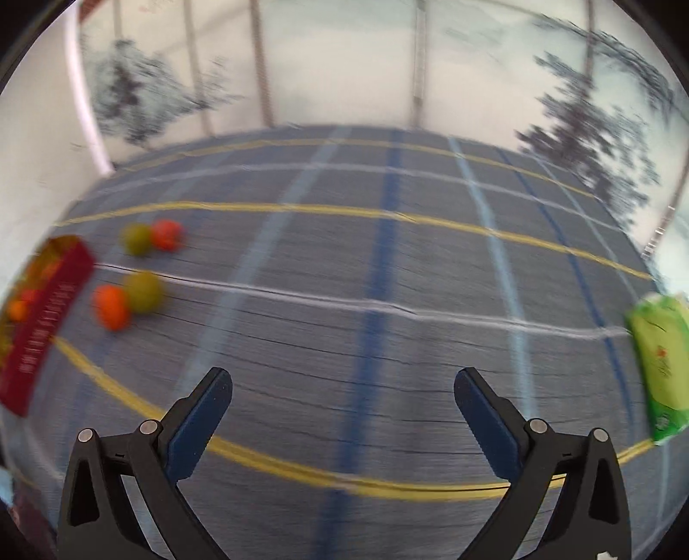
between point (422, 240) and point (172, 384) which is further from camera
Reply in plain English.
Point (422, 240).
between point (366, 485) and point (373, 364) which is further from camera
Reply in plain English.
Point (373, 364).
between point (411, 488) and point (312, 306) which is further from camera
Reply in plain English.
Point (312, 306).
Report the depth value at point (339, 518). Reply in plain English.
Looks like 0.093 metres.
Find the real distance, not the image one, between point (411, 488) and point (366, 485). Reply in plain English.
The distance is about 0.022 metres.
